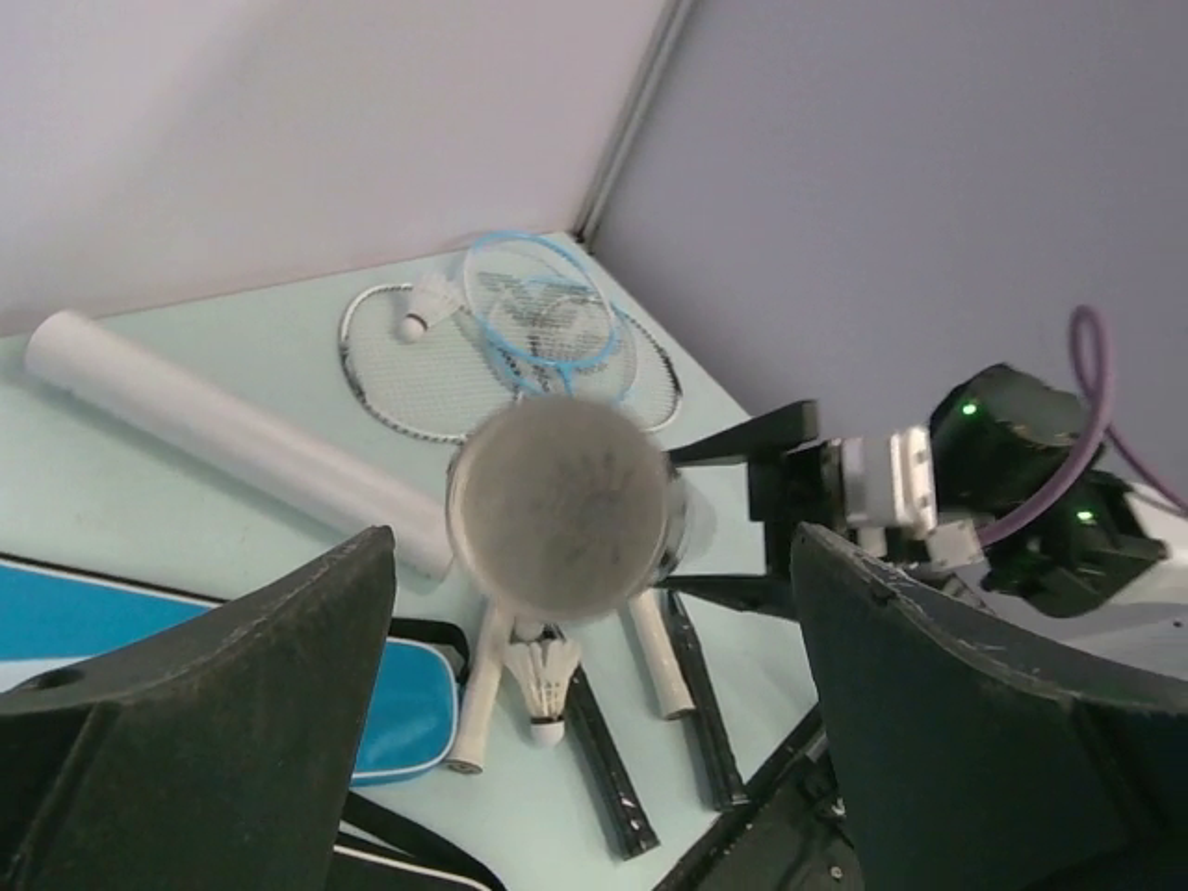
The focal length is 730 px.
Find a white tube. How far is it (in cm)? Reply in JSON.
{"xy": [71, 353], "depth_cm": 58.9}
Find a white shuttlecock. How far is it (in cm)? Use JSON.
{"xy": [542, 667], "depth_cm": 58.2}
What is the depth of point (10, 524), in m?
0.542
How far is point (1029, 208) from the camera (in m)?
0.733
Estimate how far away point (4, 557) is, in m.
0.502
